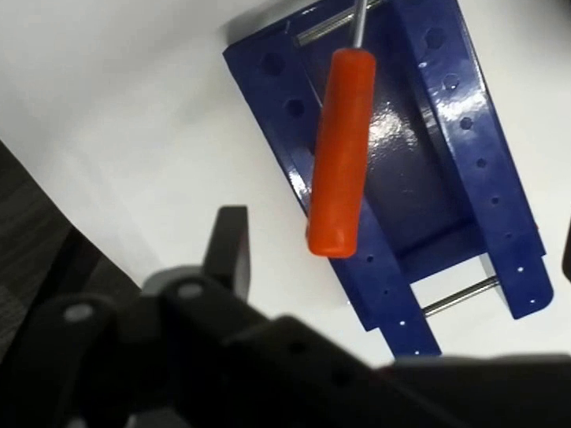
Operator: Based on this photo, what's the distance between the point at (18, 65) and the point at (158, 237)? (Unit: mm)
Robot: 127 mm
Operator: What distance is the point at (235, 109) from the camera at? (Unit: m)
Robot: 0.348 m
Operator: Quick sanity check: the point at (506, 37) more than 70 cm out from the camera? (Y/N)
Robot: N
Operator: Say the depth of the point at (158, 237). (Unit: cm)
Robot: 37.4 cm
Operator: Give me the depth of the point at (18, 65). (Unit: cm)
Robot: 34.0 cm
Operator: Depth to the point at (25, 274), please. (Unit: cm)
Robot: 140.6 cm
